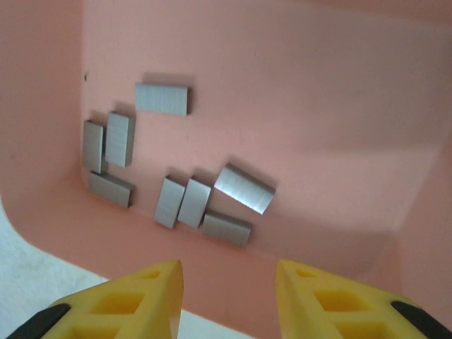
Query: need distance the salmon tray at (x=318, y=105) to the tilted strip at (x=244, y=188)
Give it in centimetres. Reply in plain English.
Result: I'd say 4.9 centimetres.
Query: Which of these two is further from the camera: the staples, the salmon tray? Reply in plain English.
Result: The staples are farther.
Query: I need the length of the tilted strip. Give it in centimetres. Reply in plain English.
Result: Looks like 2.8 centimetres.
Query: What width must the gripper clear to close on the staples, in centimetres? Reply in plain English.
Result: Something like 1.3 centimetres.
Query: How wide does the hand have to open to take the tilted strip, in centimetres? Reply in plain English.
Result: Looks like 1.4 centimetres.
